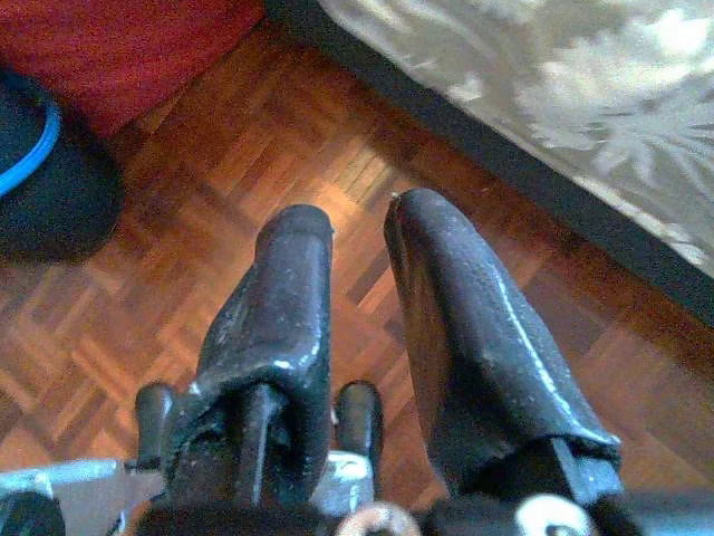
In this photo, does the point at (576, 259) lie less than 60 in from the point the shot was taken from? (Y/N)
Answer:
Y.
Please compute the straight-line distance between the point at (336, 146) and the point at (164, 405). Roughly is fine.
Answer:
approx 18 in
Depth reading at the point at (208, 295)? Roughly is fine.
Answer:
Roughly 28 in from the viewpoint.
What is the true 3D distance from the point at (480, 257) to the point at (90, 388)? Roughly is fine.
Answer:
My estimate is 34 in.
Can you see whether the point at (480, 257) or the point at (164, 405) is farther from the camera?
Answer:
That would be the point at (164, 405).
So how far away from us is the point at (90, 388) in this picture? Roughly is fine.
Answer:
Depth: 30 in.
